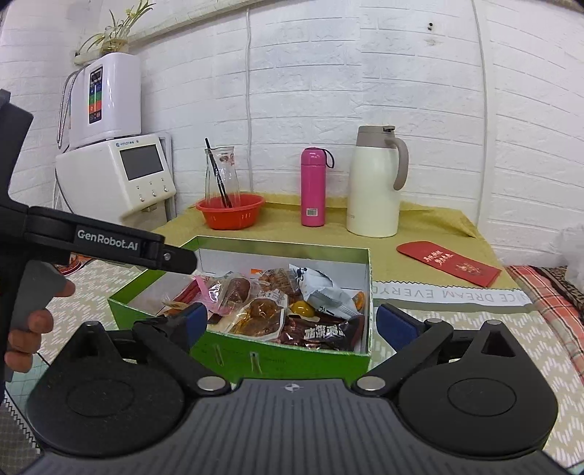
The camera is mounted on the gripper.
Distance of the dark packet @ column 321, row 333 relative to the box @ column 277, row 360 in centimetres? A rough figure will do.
Just about 7 centimeters.

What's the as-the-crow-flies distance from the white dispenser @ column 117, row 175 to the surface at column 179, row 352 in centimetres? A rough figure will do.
Straight line: 74 centimeters.

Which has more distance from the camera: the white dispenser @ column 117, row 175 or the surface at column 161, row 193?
Looks like the surface at column 161, row 193.

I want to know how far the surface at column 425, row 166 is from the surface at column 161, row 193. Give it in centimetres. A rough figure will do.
Close to 77 centimeters.

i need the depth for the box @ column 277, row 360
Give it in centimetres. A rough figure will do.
Looks like 20 centimeters.

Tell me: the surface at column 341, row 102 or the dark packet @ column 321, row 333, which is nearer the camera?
The dark packet @ column 321, row 333.

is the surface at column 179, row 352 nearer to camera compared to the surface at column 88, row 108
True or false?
True.

